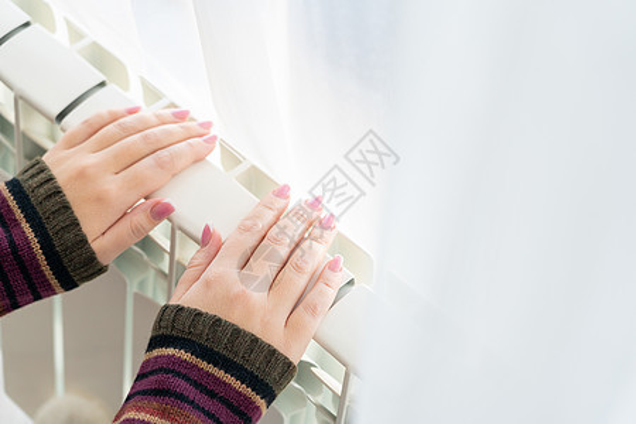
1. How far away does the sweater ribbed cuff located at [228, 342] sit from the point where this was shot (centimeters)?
roughly 76.0 cm
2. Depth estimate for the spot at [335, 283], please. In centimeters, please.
roughly 76.7 cm
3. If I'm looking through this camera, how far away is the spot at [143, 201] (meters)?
roughly 0.844 m
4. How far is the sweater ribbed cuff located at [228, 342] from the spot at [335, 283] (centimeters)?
roughly 7.8 cm
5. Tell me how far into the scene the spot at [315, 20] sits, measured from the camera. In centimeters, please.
roughly 68.7 cm
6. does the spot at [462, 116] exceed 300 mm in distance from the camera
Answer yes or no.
yes
